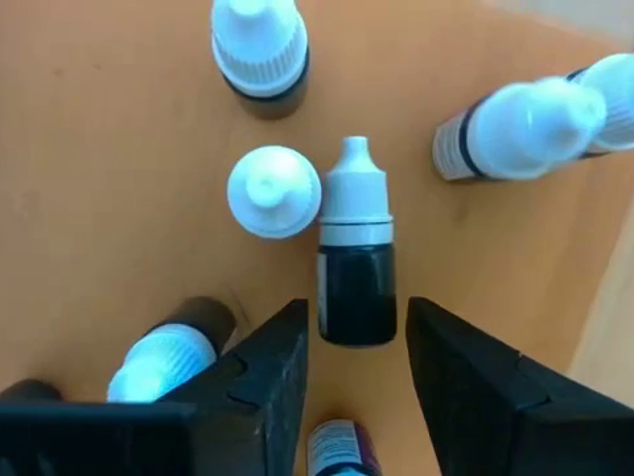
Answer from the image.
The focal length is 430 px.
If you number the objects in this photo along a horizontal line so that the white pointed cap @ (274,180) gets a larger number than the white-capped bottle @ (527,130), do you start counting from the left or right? right
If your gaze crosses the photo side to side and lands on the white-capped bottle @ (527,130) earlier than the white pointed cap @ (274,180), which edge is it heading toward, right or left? left
